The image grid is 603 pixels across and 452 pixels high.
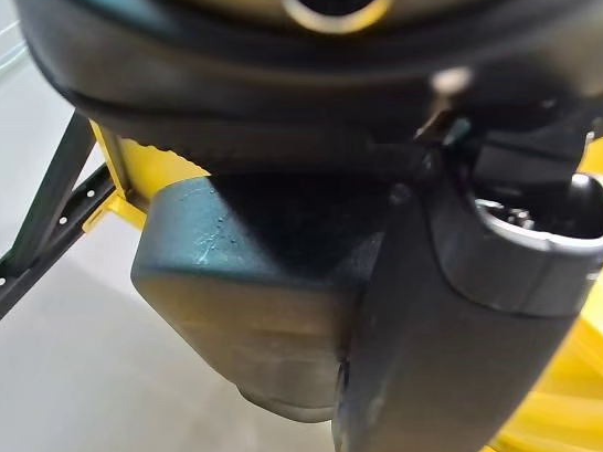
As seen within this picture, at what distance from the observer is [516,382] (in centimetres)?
6.3

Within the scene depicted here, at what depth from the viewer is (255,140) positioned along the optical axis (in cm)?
6.4

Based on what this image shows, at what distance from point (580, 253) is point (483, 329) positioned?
0.82 inches

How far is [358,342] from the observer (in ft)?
0.267

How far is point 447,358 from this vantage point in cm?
6.4

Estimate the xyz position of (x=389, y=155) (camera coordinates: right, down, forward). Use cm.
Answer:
(1.7, -1.3, 6.3)

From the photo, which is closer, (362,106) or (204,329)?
(362,106)

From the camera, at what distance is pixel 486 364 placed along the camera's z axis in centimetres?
6.2

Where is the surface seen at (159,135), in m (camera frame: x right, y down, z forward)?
(-0.026, -0.017, 0.066)

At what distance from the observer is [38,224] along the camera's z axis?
1.611 feet

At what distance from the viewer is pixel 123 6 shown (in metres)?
0.051

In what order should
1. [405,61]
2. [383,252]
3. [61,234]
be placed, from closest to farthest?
1. [405,61]
2. [383,252]
3. [61,234]

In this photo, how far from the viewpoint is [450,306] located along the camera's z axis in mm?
60

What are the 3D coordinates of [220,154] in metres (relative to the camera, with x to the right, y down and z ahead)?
(-0.016, -0.014, 0.071)

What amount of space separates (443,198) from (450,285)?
0.053 ft

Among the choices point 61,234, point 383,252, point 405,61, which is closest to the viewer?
point 405,61

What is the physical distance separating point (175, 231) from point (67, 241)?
1.793 feet

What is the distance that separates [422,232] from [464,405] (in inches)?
1.61

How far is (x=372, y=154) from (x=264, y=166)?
2.7 centimetres

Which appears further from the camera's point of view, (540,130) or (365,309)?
(365,309)

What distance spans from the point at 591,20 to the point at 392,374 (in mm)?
70

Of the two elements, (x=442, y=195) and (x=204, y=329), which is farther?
(x=204, y=329)

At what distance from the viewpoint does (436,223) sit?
0.195 feet
